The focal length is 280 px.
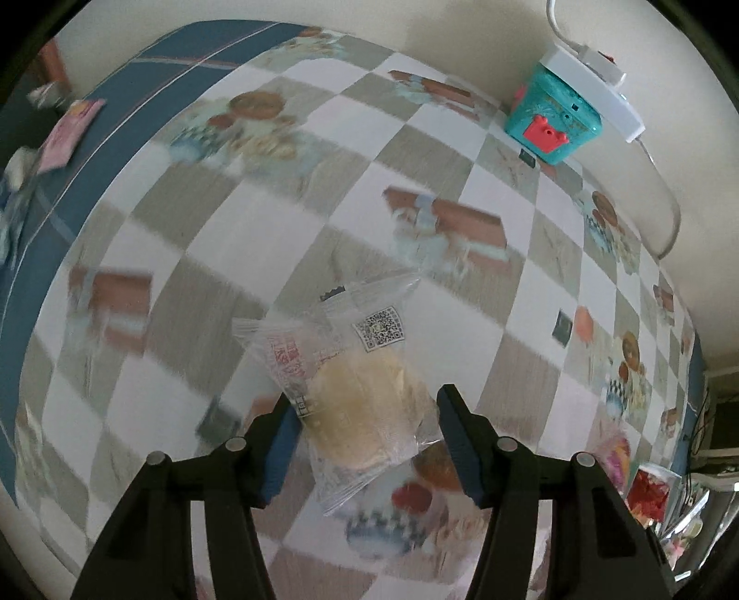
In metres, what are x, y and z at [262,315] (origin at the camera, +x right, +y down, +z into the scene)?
(-0.058, -0.001, 0.146)

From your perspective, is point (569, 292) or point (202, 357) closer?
point (202, 357)

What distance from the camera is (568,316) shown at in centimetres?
19.0

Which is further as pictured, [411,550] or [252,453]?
[411,550]

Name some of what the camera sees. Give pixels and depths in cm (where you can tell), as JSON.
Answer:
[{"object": "checkered tablecloth", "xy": [324, 139], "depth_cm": 17.7}, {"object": "clear-wrapped round pale cake", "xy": [365, 406]}]

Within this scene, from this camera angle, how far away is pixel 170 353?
0.430 ft

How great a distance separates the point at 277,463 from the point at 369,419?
1.54 inches

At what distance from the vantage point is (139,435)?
0.382 feet

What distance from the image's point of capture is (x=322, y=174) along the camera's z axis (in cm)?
17.1

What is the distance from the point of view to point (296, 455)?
136 mm

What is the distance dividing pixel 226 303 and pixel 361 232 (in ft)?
0.294

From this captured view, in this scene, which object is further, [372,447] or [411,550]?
[411,550]

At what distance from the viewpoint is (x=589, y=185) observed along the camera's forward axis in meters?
0.243

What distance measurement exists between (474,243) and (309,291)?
11.6 cm

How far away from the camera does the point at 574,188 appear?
0.763ft

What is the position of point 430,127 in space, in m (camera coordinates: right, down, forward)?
(0.054, -0.164, 0.201)

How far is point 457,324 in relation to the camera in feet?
0.551
